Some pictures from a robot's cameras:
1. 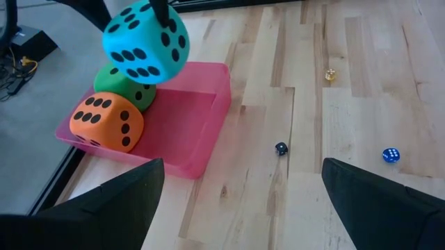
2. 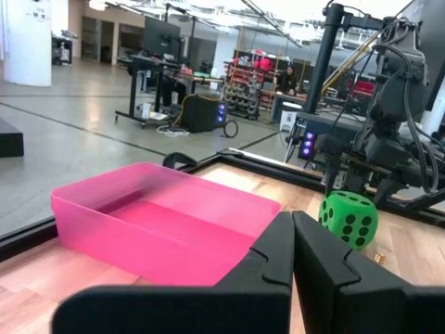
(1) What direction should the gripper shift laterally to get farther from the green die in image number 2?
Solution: Left
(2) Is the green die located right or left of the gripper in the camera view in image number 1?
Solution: Left
